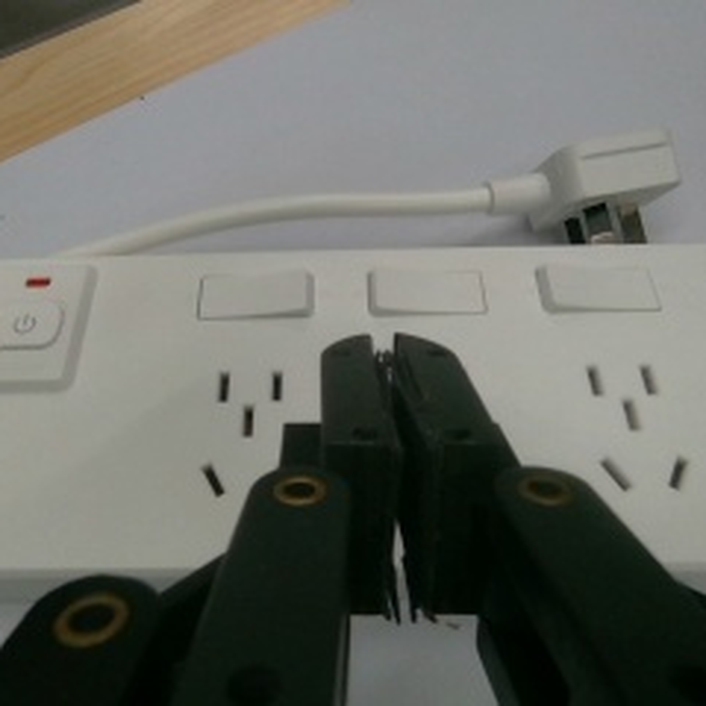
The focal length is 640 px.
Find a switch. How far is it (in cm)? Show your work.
Location: (413, 292)
Opposite edges: (372, 294), (483, 294)
Size in pixels = 483 − 372 = 111 px
Physical size ≈ 2.9 cm
Distance = focal length × physical size / size in pixels = 640 × 2.9 / 111 = 16.7 cm
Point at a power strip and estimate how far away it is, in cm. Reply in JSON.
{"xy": [133, 369], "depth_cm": 15.7}
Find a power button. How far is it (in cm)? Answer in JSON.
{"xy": [27, 325], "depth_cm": 16.1}
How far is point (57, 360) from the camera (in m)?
0.156
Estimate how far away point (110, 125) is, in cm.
24.2
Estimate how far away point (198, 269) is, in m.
0.173
